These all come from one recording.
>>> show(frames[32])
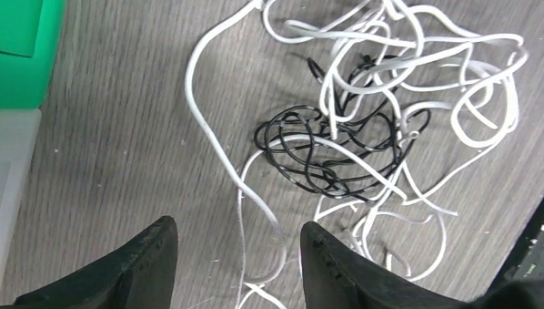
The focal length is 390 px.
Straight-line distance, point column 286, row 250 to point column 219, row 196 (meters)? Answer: approx 0.046 meters
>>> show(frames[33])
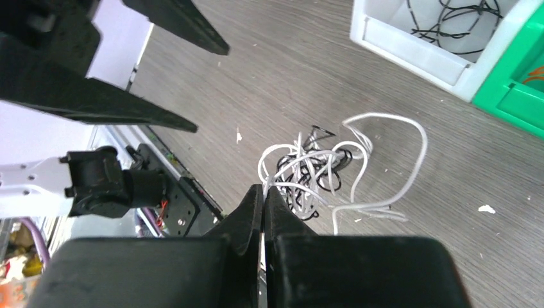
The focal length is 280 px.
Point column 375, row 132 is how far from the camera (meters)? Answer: That's 0.277 meters.
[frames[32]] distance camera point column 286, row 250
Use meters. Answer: 0.193 meters.
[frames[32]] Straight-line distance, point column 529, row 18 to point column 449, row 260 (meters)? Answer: My estimate is 0.129 meters.
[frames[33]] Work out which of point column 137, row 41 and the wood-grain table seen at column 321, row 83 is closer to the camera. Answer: That would be the wood-grain table seen at column 321, row 83.
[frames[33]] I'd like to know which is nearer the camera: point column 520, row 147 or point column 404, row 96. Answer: That would be point column 520, row 147.
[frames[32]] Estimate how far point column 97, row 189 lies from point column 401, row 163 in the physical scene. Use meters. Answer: Approximately 0.138 meters.
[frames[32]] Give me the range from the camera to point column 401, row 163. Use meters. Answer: It's roughly 0.192 meters from the lens.
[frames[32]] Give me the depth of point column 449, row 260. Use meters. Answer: Its depth is about 0.229 meters.
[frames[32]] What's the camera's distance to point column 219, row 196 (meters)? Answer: Roughly 0.174 meters.
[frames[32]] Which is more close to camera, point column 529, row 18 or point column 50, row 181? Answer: Point column 50, row 181 sits closer.
